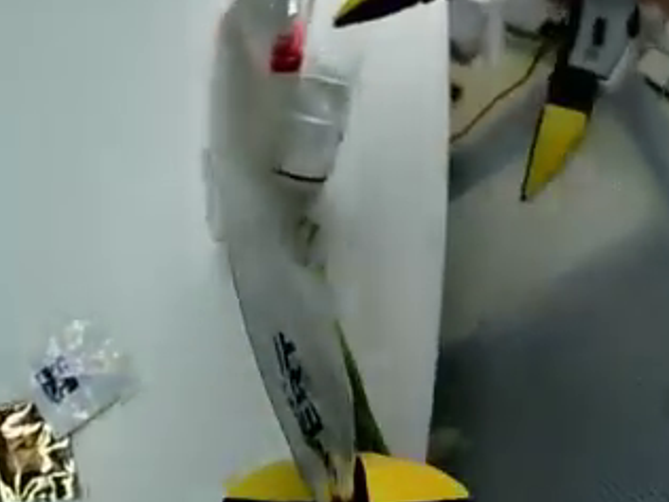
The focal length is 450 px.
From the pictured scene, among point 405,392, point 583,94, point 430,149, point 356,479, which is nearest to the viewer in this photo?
point 356,479

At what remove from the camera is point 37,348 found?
223mm

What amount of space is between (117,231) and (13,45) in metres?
0.28

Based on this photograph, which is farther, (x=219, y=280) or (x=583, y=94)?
(x=219, y=280)

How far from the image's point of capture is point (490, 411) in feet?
0.88

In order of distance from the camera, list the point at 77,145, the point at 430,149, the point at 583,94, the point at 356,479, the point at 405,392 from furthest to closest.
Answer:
the point at 430,149, the point at 77,145, the point at 405,392, the point at 583,94, the point at 356,479

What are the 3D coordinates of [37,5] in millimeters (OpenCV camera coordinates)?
(-336, -282, 371)

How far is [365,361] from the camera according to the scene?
10.42 inches

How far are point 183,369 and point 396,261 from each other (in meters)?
0.15

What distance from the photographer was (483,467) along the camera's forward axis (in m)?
0.25

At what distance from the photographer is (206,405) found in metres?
0.23

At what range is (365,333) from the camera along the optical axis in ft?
0.90

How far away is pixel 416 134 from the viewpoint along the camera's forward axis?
0.37m

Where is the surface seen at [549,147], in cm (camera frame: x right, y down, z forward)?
(11.9, -5.8, 22.4)

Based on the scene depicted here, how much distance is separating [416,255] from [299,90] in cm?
15.3

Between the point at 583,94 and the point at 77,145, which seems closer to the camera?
the point at 583,94

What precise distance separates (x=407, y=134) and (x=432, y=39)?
168 millimetres

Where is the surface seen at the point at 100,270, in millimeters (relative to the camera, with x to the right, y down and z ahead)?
(-147, 11, 255)

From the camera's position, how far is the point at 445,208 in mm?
334

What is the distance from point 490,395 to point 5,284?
0.33 m

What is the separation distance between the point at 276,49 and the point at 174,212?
139 mm

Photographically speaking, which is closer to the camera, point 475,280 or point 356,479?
point 356,479

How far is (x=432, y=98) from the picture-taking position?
0.40 m
